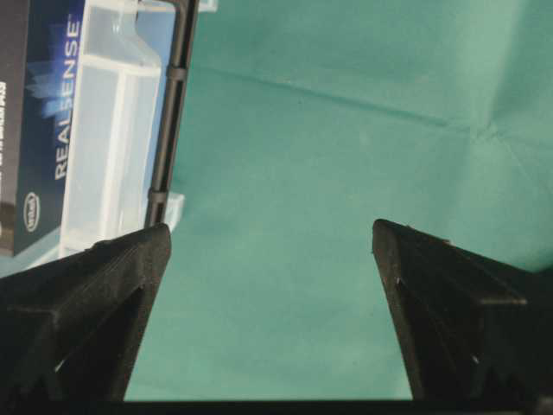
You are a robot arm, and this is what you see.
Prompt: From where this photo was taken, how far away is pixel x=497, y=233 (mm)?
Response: 366

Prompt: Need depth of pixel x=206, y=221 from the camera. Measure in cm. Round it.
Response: 39

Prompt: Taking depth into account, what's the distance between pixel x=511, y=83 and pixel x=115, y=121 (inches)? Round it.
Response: 10

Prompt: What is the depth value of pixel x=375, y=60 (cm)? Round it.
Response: 34

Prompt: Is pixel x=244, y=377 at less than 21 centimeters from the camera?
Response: no

